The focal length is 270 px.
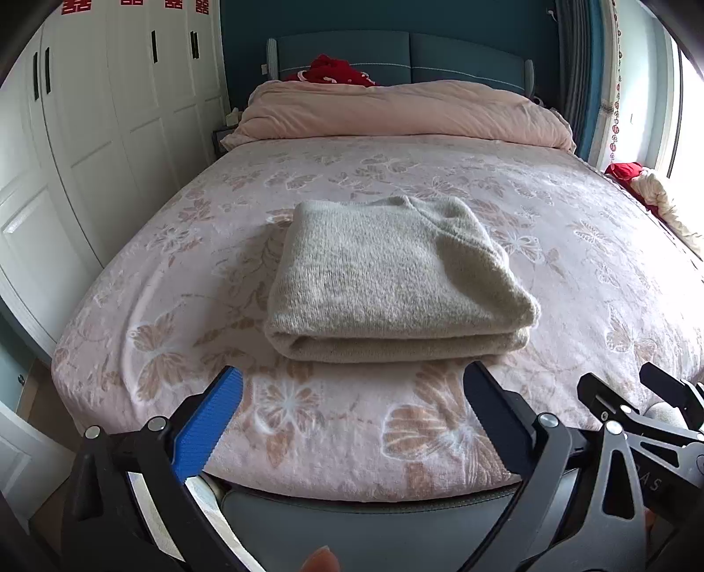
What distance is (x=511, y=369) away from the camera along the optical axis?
0.706 feet

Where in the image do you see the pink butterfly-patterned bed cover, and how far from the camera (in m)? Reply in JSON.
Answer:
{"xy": [335, 423], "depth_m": 0.193}

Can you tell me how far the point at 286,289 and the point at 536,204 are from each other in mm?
562

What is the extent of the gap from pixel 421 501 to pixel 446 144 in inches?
37.79

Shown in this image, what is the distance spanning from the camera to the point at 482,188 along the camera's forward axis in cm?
51.8

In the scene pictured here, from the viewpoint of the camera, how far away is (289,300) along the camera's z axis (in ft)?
0.68

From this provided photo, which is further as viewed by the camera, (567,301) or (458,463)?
(567,301)

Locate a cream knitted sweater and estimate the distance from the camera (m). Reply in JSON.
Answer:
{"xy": [392, 282], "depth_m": 0.222}

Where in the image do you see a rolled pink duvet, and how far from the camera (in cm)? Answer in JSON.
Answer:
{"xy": [396, 110], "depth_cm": 83.3}

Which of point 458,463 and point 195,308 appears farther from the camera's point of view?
point 195,308

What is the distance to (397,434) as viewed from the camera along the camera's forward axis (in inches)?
7.33

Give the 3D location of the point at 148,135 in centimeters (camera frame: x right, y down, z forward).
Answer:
(-100.2, -74.6, 89.4)

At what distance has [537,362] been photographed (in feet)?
0.71

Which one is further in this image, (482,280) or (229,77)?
(229,77)

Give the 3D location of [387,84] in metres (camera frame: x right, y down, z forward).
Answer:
(0.226, -1.307, 1.386)

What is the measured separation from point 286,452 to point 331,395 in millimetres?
61

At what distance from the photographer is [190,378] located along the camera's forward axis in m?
0.21

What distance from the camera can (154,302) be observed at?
282mm

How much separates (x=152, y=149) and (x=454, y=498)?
1.59m

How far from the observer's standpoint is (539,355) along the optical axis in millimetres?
223
